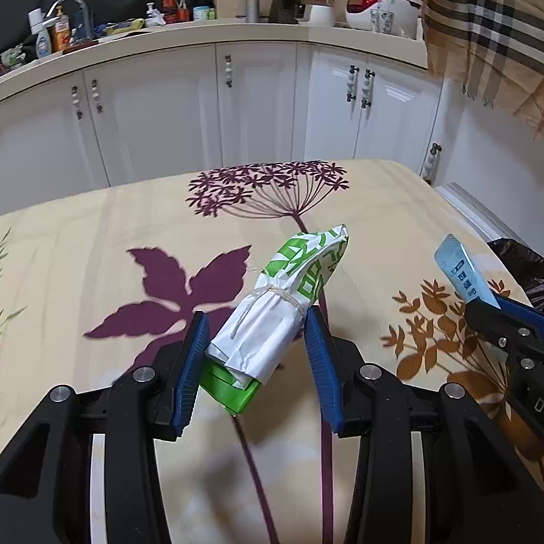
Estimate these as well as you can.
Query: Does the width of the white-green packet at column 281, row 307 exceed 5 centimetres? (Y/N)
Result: N
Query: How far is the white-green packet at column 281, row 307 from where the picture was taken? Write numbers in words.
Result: eleven centimetres
